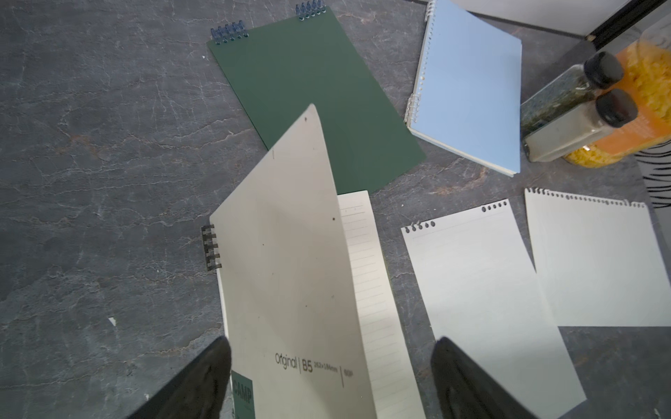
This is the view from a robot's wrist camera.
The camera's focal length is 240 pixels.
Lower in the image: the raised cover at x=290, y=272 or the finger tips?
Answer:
the finger tips
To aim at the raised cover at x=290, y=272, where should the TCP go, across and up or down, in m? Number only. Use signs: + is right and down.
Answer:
-0.024, -0.001
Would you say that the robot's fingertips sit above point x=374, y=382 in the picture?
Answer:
yes
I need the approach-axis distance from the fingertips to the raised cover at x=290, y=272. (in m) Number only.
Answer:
0.040
